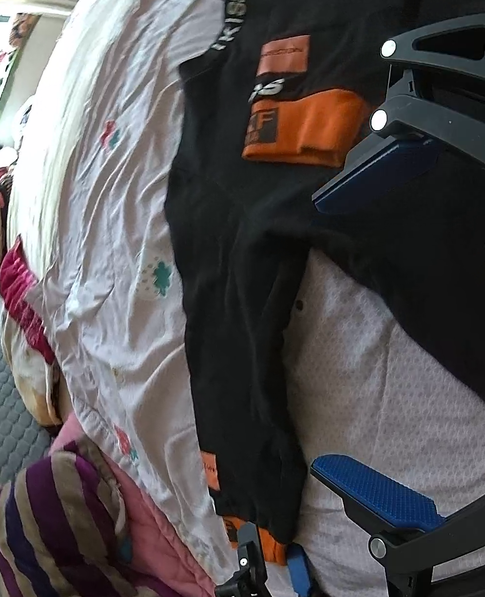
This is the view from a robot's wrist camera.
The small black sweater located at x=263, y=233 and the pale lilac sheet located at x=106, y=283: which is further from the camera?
The pale lilac sheet, I'd say.
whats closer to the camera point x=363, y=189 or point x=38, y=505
Looks like point x=363, y=189.
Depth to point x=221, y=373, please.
That's 10.0 inches.
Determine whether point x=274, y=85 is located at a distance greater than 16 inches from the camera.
No.
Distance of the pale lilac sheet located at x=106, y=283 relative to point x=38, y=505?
The distance is about 15.3 inches.
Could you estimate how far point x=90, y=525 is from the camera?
About 12.7 inches from the camera.
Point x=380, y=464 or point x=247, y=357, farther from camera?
Point x=247, y=357, I'd say.
